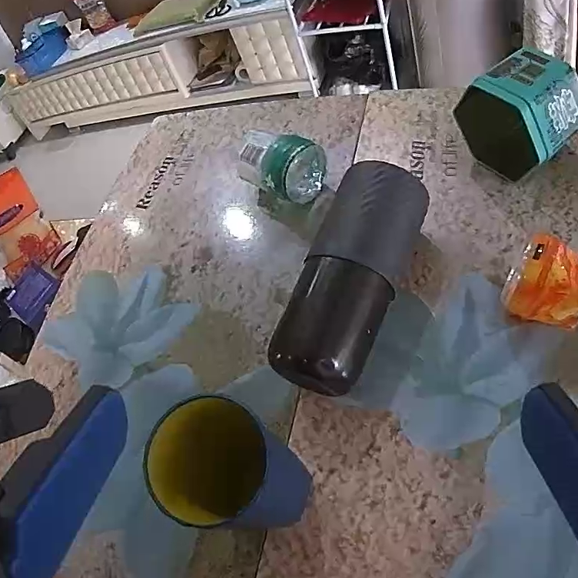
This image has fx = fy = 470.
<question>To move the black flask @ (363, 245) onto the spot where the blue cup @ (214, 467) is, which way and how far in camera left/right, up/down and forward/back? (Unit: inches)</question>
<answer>3.9 inches left, then 5.8 inches down, then 2.3 inches back</answer>
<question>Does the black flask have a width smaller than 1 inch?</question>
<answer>no</answer>
